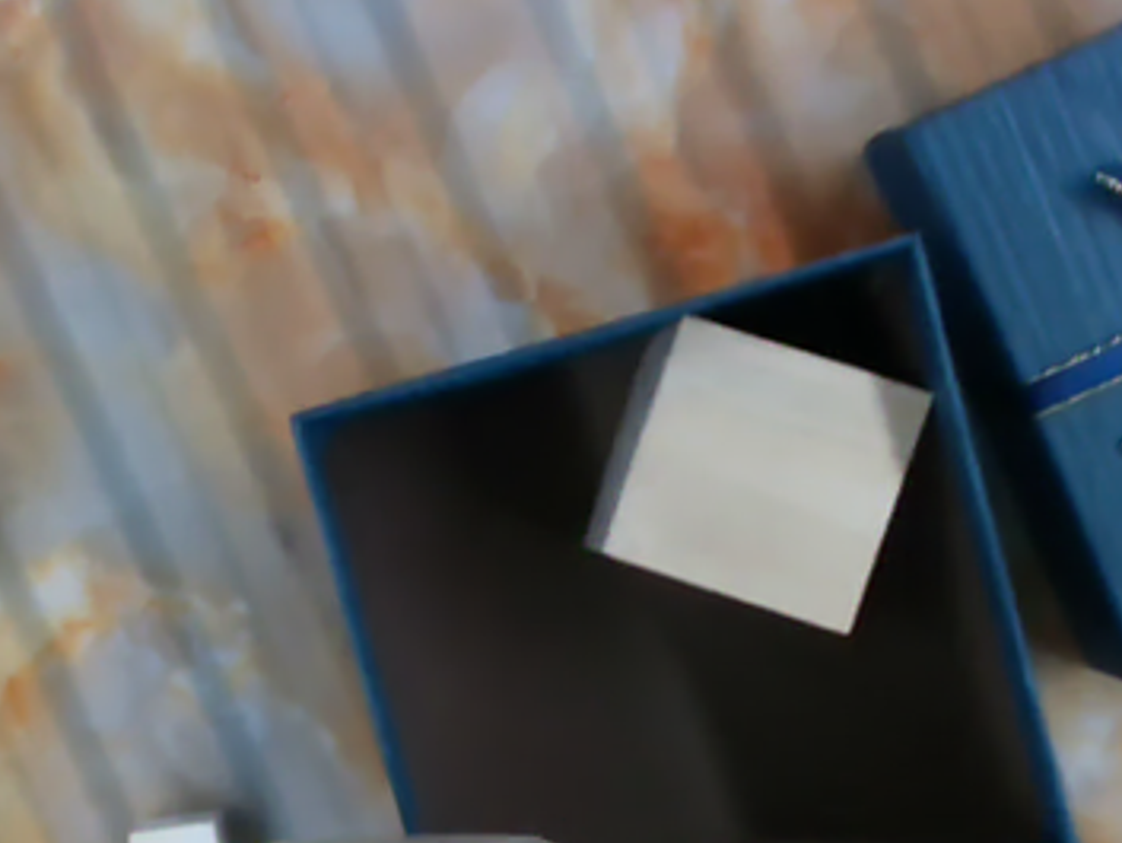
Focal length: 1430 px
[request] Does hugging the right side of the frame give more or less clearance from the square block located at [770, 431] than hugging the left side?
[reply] less
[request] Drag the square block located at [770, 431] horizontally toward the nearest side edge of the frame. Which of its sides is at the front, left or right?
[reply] right
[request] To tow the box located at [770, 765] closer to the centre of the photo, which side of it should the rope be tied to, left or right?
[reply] left
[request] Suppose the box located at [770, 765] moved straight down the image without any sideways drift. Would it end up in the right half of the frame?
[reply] yes
